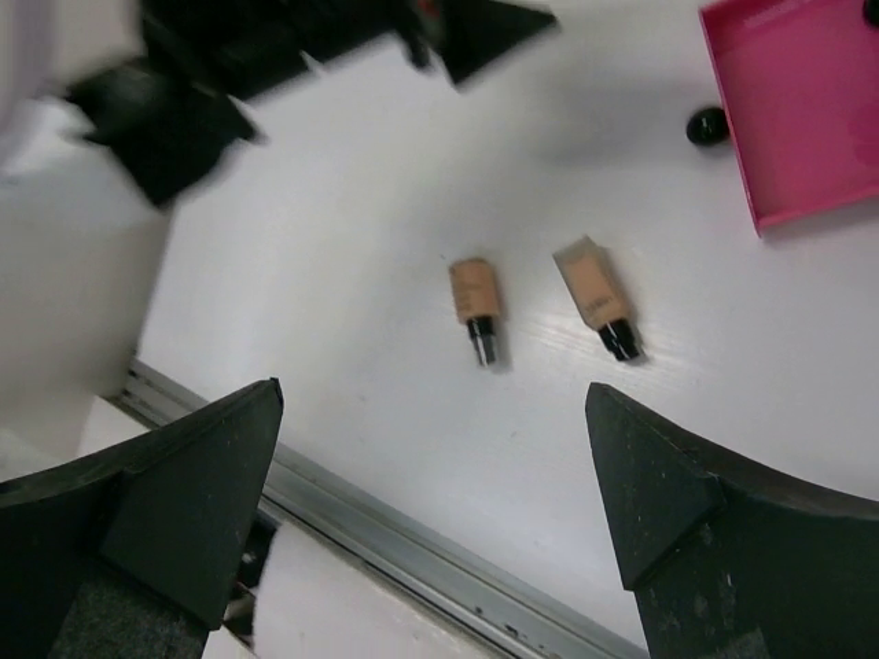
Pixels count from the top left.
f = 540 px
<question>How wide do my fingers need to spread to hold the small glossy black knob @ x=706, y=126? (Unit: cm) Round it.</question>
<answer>3 centimeters.</answer>
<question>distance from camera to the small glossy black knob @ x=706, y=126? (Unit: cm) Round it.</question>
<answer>38 centimeters.</answer>
